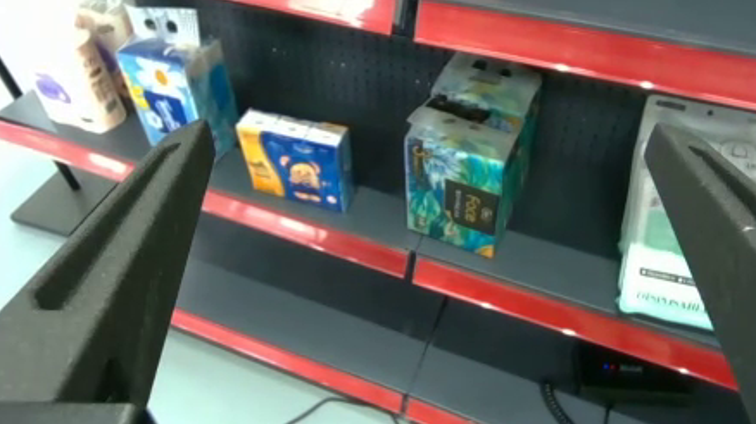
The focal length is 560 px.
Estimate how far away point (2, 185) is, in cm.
143.7
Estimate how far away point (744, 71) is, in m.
0.46
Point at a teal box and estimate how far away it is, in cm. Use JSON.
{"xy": [175, 74], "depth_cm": 80.8}
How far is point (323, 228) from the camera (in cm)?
83.3
